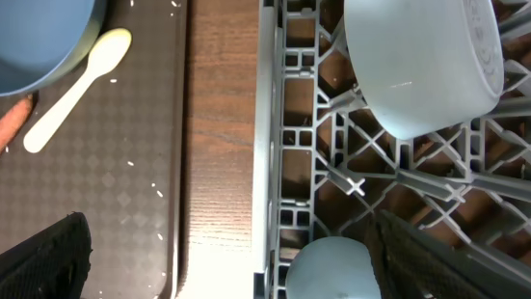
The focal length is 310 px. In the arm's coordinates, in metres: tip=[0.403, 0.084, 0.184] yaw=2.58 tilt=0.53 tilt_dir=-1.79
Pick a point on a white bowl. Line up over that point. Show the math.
White bowl: at (423, 39)
Spot straight below the gripper: (252, 193)
Error right in the image: about 0.085 m
Error up in the image: about 0.081 m
Image right, in the arm's axes = (cos(yaw), sin(yaw)) = (cos(2.58), sin(2.58)) = (-0.846, 0.533)
Image up, in the arm's axes = (-sin(yaw), cos(yaw)) = (-0.533, -0.846)
Move = error right * image right + error up * image up = 0.085 * (-0.846, 0.533) + 0.081 * (-0.533, -0.846) = (-0.115, -0.023) m
New position = tip + move = (0.403, 0.084) + (-0.115, -0.023) = (0.288, 0.061) m
Length of the move = sqrt((-0.115)^2 + (-0.023)^2) = 0.117 m
Already lined up (within 0.02 m)? 0.117 >= 0.02, so no
